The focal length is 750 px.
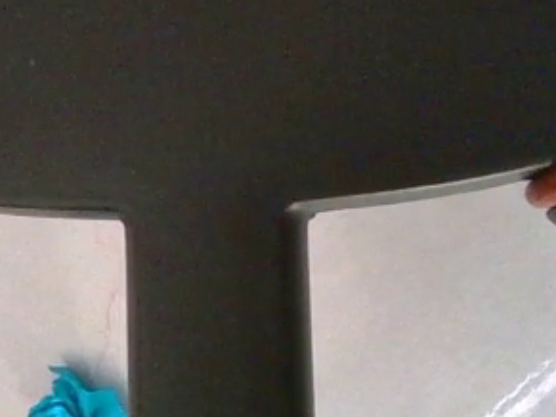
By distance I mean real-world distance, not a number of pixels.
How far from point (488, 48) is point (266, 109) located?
0.021 meters

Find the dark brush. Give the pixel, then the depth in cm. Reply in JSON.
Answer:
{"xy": [232, 10], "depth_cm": 7.6}

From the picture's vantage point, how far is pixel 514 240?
0.229 meters

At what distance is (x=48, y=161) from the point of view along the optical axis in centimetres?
7.7

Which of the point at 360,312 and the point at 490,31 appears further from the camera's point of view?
the point at 360,312

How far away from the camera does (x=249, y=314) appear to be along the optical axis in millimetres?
76

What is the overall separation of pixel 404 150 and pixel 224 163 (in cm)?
1.8

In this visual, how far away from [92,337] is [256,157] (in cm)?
22.7

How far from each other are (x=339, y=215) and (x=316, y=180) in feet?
0.549

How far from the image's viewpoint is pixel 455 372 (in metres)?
0.247

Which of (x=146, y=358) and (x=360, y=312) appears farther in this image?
(x=360, y=312)

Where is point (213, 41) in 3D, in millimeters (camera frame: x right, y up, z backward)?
(-7, 17, -76)

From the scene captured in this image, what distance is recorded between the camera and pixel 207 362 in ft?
0.246

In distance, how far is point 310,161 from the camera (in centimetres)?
7.5

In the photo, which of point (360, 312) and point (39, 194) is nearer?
point (39, 194)

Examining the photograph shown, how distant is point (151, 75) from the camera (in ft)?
0.252

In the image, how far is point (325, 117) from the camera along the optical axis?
7.5 cm

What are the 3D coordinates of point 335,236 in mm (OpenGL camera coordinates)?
(18, -9, -244)
